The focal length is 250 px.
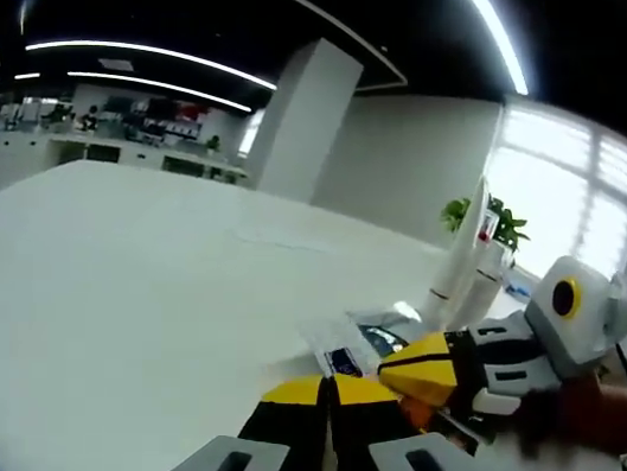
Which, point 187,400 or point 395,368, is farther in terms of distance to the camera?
point 395,368

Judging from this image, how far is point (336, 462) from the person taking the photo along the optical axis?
0.08 m

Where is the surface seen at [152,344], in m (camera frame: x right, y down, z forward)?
(-0.089, 0.057, 0.108)

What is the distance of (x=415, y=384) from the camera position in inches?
4.71

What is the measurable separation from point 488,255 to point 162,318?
1.012 feet

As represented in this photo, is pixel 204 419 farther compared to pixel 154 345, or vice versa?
pixel 154 345

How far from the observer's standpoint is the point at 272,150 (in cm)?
254.4

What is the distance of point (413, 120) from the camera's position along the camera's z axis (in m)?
2.83

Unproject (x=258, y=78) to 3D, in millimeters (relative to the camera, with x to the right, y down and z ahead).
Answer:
(-1004, -2857, 3858)

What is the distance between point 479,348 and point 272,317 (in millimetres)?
151

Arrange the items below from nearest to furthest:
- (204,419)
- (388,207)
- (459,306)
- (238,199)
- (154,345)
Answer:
(204,419) → (154,345) → (459,306) → (238,199) → (388,207)

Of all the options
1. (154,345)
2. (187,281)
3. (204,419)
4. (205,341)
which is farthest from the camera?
(187,281)

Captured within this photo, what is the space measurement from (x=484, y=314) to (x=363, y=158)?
3.41m

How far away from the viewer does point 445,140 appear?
8.041 ft

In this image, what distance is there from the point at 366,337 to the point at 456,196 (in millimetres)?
2596

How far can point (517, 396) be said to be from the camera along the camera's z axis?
3.21 inches

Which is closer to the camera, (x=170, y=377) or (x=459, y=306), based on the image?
(x=170, y=377)

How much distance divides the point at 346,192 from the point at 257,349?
352.1 cm

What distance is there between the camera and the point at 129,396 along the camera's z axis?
0.07 meters

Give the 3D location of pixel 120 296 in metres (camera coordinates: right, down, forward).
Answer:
(-0.132, 0.036, 0.130)

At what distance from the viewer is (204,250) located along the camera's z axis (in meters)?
0.25

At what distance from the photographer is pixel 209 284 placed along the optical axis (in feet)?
0.64

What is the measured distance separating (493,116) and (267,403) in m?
3.08
